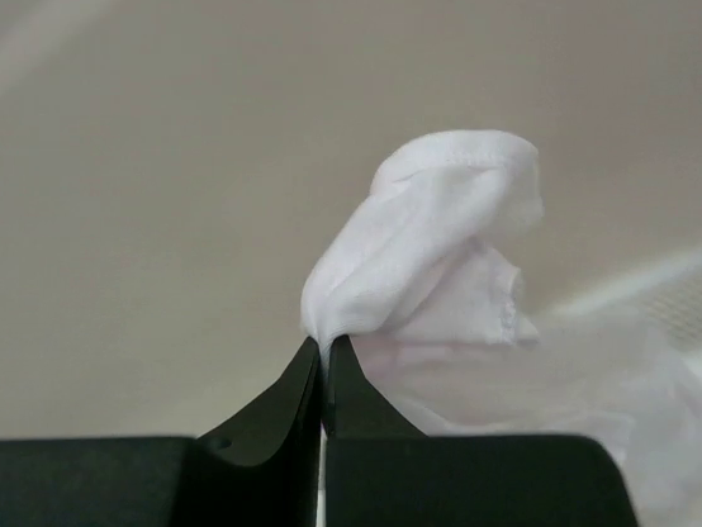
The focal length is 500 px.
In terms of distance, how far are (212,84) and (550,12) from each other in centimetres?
23.2

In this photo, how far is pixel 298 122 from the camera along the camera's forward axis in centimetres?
36.4

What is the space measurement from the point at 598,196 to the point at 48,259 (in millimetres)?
469

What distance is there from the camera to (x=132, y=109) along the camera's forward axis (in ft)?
1.142

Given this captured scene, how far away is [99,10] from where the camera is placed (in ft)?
1.022

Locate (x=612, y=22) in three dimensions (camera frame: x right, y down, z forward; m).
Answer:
(0.179, -0.165, 0.345)

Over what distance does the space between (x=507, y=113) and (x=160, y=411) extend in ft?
1.498

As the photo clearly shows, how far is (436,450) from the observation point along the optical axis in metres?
0.033

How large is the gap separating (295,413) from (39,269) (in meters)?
0.415

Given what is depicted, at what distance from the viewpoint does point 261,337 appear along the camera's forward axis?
0.487 meters

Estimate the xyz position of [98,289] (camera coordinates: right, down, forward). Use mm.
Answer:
(-223, 23, 434)

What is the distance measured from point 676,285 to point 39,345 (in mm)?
609

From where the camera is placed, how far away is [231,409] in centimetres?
54.8

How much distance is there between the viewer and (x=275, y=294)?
45.7cm

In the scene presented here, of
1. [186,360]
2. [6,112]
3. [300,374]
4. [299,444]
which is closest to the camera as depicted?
[299,444]

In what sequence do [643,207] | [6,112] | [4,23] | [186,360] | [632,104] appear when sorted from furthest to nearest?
[186,360], [643,207], [632,104], [6,112], [4,23]

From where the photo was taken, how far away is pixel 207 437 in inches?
3.02

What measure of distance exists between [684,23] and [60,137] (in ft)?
1.461

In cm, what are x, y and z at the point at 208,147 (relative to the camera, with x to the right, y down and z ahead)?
(-10.5, -8.5, 36.9)

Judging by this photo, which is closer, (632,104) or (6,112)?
(6,112)

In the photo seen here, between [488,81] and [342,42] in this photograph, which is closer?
[342,42]

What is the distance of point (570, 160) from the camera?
40.5 centimetres

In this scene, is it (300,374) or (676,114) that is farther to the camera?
(676,114)
